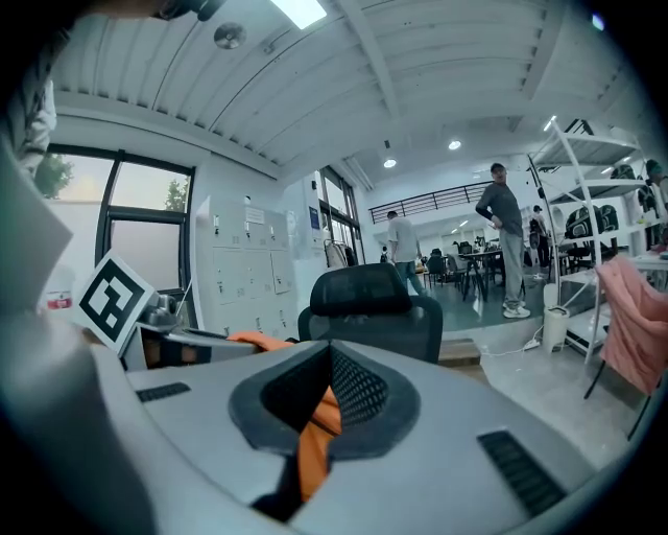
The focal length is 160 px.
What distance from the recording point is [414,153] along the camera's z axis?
4.310 m

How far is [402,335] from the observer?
459 millimetres

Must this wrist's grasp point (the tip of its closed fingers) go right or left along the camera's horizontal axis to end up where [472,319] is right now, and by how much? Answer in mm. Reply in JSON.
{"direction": "right", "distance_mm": 1680}

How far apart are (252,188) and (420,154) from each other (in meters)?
5.391

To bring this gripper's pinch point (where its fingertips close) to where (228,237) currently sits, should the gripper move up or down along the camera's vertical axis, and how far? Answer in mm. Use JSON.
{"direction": "up", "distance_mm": 284}

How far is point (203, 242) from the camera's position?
44.19 inches

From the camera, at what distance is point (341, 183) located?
512.6cm

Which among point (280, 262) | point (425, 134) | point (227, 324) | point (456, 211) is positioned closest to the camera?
point (227, 324)

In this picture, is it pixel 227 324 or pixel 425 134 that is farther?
pixel 425 134

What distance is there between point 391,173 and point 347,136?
13.156 feet

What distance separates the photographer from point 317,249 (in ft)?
9.926

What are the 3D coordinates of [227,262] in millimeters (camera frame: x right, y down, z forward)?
(-844, -23, 1140)

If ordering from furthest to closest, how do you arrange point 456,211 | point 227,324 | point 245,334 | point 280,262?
point 456,211
point 280,262
point 227,324
point 245,334

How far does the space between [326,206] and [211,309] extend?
11.949 feet

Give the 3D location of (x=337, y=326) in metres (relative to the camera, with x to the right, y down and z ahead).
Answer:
(0.020, 0.223, 0.559)

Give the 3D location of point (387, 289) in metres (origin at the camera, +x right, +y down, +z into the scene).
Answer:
(0.172, 0.075, 0.475)

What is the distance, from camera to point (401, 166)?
4.685 m

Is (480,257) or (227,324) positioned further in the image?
(480,257)

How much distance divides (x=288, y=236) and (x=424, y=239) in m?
5.098

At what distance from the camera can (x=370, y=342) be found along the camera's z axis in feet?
1.629

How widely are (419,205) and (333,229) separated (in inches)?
123.64

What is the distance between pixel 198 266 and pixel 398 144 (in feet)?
19.637

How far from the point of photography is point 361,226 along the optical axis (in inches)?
220.36

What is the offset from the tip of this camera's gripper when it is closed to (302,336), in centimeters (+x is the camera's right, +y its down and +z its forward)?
(-11.3, 23.2, 49.2)

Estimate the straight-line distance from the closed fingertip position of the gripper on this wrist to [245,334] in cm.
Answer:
12.0

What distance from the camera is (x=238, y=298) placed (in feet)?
3.875

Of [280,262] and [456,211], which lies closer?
[280,262]
